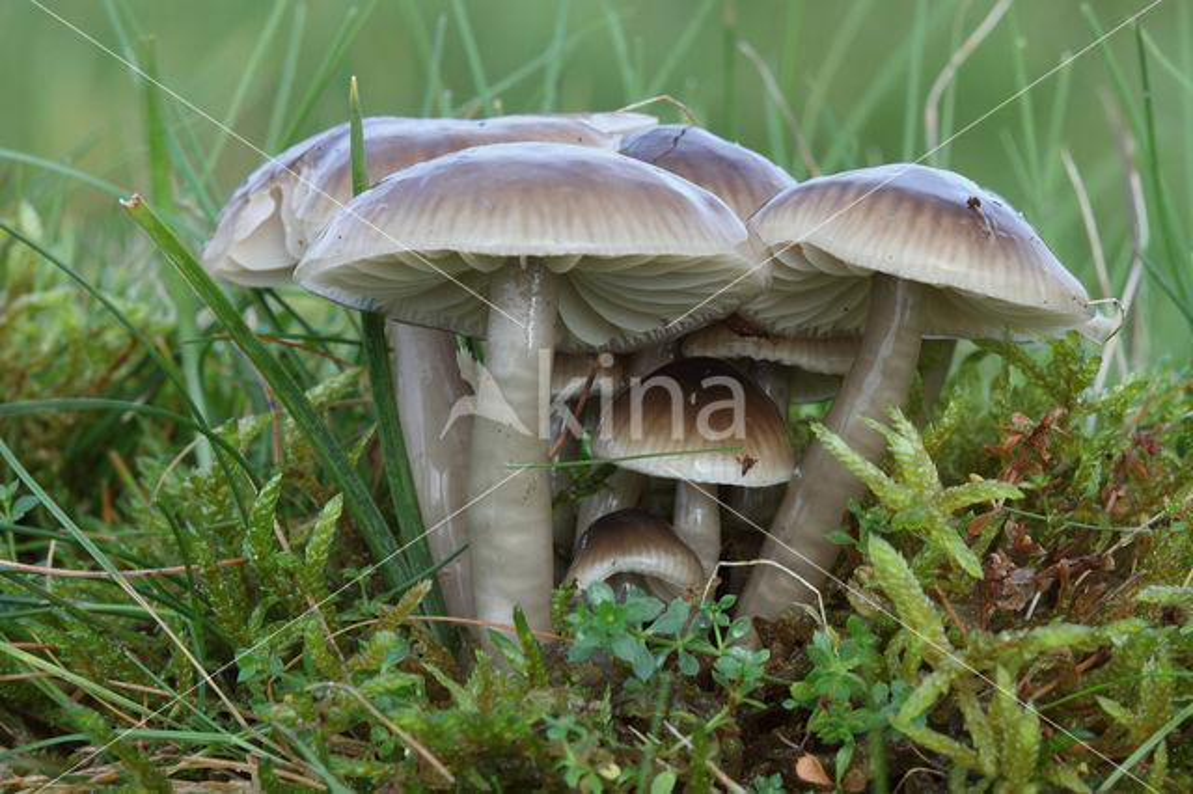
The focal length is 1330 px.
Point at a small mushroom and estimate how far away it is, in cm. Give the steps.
Pixel: (899, 299)
Opposite edges: (742, 612), (959, 176)
Size in the image = √((959 − 742)² + (612 − 176)²) = 487 px
True size ≈ 5.2 cm
Depth = focal length × true size ÷ size in the image = 1330 × 5.2 ÷ 487 = 14.2 cm
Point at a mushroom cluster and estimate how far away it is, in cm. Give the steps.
Pixel: (636, 314)
Opposite edges: (204, 261), (1083, 328)
Size in the image = √((1083 − 204)² + (328 − 261)²) = 882 px
True size ≈ 9.8 cm
Depth = focal length × true size ÷ size in the image = 1330 × 9.8 ÷ 882 = 14.8 cm
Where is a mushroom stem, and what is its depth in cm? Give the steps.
Pixel: (509, 448)
Opposite edges: (506, 623), (528, 258)
Size in the image = √((528 − 506)² + (623 − 258)²) = 366 px
True size ≈ 3.9 cm
Depth = focal length × true size ÷ size in the image = 1330 × 3.9 ÷ 366 = 14.2 cm
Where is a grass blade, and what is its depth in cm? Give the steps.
Pixel: (386, 396)
Opposite edges: (353, 79), (431, 627)
Size in the image = √((431 − 353)² + (627 − 79)²) = 554 px
True size ≈ 6.1 cm
Depth = focal length × true size ÷ size in the image = 1330 × 6.1 ÷ 554 = 14.6 cm
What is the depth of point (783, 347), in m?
0.165
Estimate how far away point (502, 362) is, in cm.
14.3
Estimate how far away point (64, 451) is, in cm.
19.1
